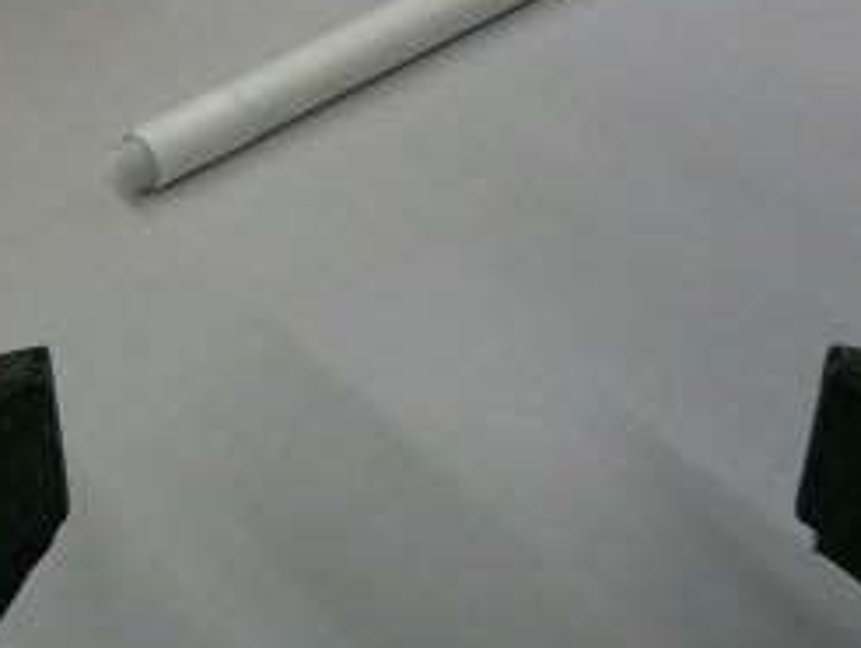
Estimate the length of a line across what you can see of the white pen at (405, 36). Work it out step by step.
Physical span ~ 1.2 cm
Endpoints: (389, 4), (416, 57)
Apparent span = sqrt((416 - 389)**2 + (57 - 4)**2) = 59 px
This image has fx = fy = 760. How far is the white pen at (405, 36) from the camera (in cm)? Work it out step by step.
Depth = focal length * physical span / apparent span = 760 * 1.2 / 59 = 15.5 cm
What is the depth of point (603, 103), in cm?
15.4
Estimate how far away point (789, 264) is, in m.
0.133
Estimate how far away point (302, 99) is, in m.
0.157
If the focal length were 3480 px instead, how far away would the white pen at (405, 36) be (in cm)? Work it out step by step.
Depth = focal length * physical span / apparent span = 3480 * 1.2 / 59 = 70.8 cm
